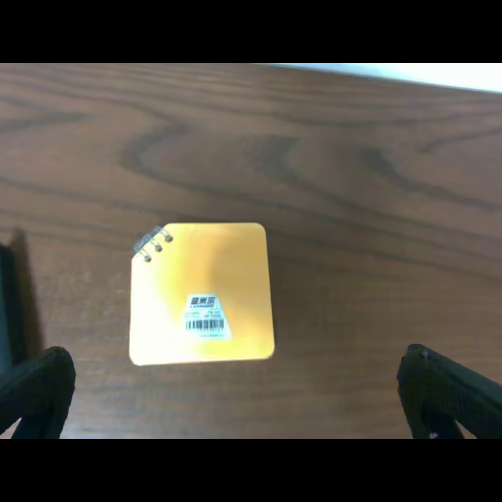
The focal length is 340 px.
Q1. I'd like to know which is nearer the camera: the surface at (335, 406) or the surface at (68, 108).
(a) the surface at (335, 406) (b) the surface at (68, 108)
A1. a

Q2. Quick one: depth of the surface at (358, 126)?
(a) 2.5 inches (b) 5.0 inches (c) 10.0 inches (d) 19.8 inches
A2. c

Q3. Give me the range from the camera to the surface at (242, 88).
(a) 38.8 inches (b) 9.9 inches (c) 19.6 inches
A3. b

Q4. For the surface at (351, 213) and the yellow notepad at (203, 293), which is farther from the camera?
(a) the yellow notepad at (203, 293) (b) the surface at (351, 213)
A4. b

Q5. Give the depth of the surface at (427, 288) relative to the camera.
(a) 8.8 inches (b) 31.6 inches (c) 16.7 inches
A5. a

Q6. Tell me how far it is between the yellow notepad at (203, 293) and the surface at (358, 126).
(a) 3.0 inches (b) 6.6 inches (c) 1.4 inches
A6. b

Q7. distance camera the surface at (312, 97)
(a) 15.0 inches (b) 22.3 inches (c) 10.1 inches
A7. c

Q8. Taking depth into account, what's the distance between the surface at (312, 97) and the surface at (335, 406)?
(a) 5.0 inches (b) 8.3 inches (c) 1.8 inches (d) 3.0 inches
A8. b

